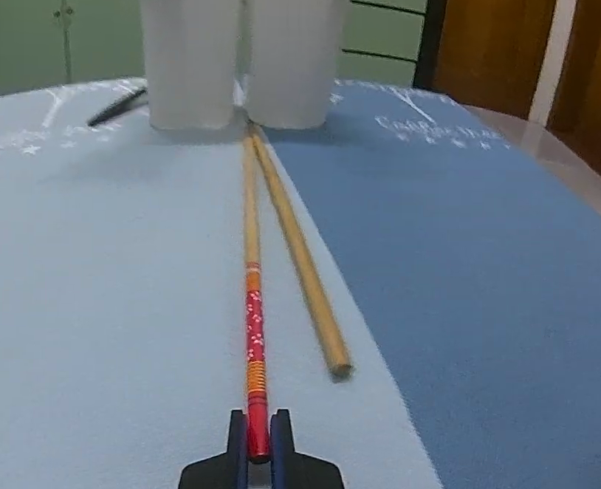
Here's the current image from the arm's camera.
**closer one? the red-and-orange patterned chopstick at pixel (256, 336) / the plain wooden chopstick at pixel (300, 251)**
The red-and-orange patterned chopstick

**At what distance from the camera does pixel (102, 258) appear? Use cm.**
19.3 cm

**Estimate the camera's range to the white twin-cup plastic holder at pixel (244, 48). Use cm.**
31.2 cm

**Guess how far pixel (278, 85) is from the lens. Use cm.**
33.0 cm

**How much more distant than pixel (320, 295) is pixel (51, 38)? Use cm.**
152.5 cm

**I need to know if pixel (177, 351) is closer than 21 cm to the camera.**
Yes

